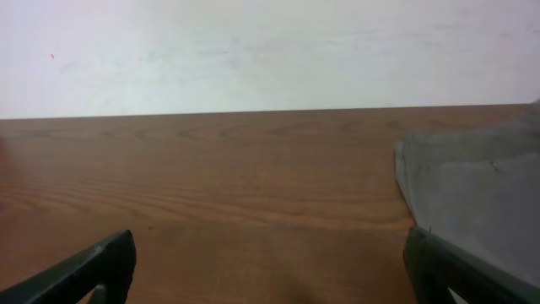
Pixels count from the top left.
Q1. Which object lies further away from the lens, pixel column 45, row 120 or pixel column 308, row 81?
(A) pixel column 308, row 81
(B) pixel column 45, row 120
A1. B

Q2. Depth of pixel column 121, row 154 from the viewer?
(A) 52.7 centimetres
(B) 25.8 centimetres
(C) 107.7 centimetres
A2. A

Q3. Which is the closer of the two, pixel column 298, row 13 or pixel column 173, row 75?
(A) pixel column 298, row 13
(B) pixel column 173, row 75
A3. A

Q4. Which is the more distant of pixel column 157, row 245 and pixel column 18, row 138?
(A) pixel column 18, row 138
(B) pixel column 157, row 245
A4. A

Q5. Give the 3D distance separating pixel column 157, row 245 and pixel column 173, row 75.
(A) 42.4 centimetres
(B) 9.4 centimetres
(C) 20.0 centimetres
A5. A

